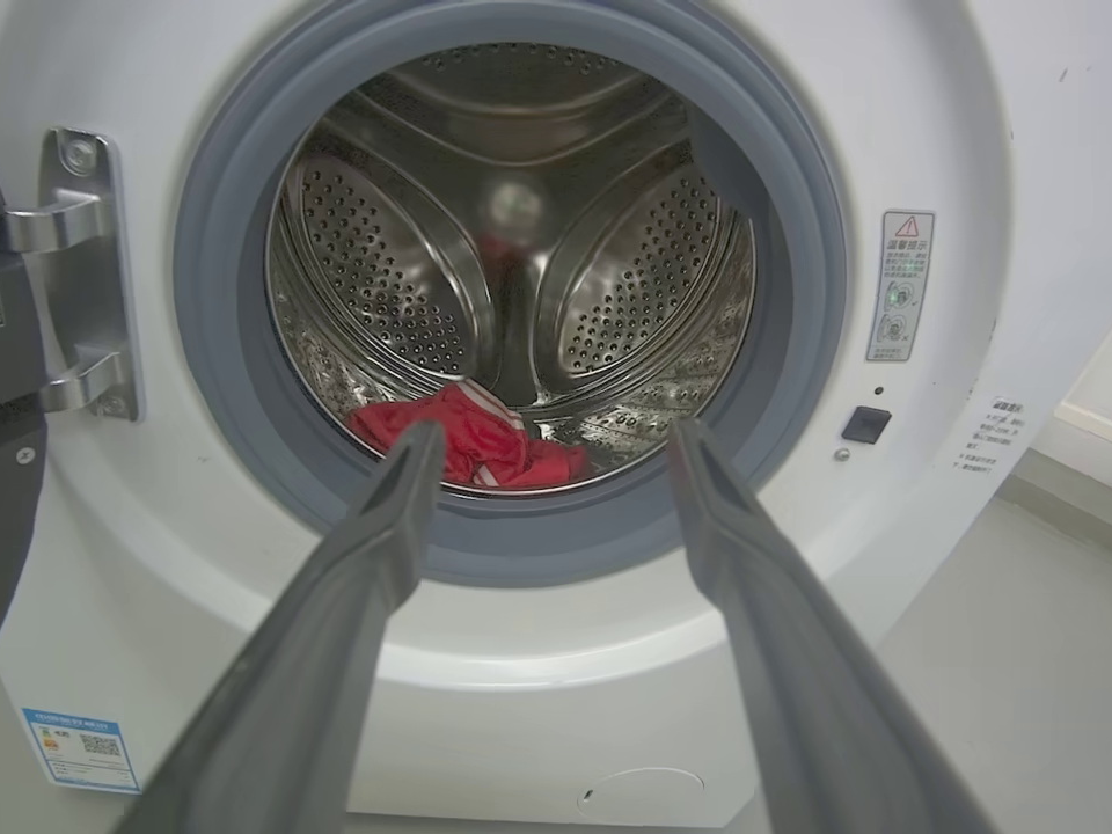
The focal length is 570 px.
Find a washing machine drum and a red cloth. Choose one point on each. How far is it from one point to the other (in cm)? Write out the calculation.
Washing machine drum: at (514, 227), depth ≈ 63.8 cm
Red cloth: at (494, 455), depth ≈ 51.4 cm
Offset in the image plane ≈ 24.3 cm
Depth offset = 63.8 - 51.4 = 12.4 cm
Total distance = sqrt(offset in the image plane^2 + depth offset^2) = sqrt(24.3^2 + 12.4^2) = 27.3 cm
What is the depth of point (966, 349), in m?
0.30
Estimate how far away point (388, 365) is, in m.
0.71
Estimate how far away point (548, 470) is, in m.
0.48
